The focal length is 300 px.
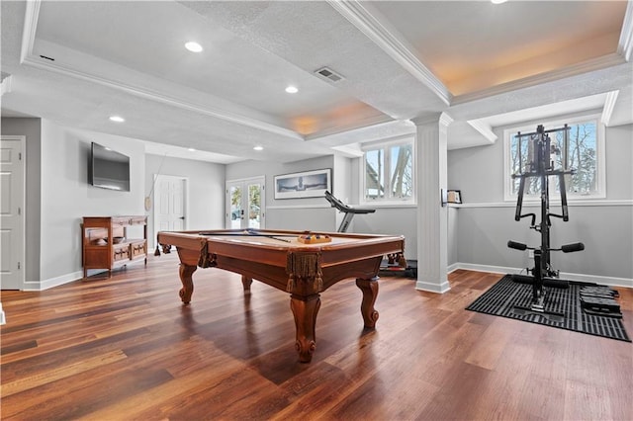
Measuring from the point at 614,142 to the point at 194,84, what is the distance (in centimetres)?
562

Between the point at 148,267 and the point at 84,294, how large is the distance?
6.44 feet

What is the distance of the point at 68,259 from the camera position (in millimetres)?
4453

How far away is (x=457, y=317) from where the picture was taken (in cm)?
288

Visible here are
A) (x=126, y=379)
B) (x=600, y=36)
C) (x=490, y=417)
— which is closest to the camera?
(x=490, y=417)

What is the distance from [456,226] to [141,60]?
17.0ft

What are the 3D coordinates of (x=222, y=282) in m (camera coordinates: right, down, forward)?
(-1.37, 1.04, 4.38)

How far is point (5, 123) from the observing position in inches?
155

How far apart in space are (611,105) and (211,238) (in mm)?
4649

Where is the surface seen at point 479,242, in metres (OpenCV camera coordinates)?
(2.82, 0.56, 5.24)

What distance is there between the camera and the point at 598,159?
14.2 feet

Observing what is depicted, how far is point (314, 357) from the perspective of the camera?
210cm

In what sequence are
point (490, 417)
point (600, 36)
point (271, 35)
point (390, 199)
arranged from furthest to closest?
point (390, 199), point (600, 36), point (271, 35), point (490, 417)

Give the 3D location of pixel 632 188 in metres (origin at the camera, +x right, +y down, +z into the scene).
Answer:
(4.24, -0.30, 4.06)

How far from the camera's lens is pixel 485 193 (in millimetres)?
5277

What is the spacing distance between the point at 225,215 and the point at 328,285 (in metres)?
7.64

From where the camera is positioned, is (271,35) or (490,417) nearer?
(490,417)

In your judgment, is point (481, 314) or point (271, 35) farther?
point (481, 314)

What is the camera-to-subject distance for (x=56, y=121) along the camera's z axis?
13.2ft

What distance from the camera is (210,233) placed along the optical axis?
350 cm

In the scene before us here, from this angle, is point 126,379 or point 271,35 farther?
point 271,35

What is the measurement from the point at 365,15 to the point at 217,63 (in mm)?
1648

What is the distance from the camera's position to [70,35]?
249 cm
